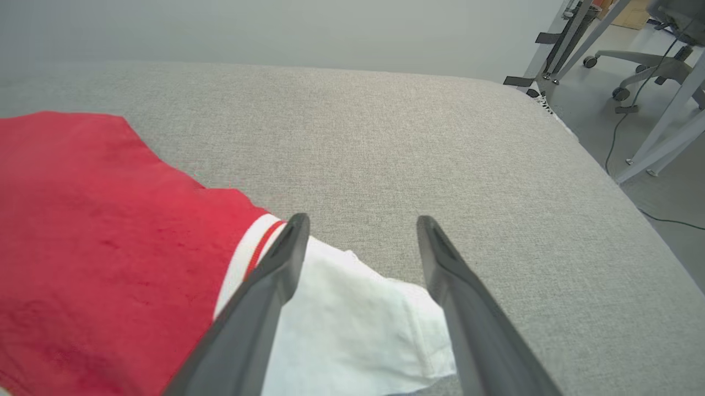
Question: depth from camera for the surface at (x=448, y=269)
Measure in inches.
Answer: 3.2 in.

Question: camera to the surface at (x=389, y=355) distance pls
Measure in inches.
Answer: 5.6 in.

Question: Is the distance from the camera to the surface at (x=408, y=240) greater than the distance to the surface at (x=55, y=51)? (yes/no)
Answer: No.

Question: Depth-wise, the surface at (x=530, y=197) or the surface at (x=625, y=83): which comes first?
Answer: The surface at (x=530, y=197).

